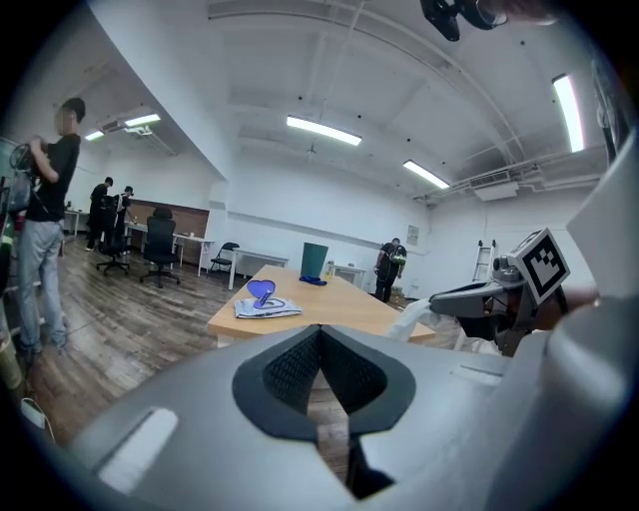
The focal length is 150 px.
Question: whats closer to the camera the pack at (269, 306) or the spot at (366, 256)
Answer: Going with the pack at (269, 306).

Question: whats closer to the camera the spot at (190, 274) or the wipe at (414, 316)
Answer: Going with the wipe at (414, 316).

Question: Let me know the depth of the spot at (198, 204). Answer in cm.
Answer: 302.6 centimeters.

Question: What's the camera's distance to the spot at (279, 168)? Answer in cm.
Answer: Around 327.8 centimeters.

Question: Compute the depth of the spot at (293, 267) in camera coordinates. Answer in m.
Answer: It's 3.533 meters away.

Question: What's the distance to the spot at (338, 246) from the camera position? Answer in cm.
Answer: Looks like 372.5 centimeters.

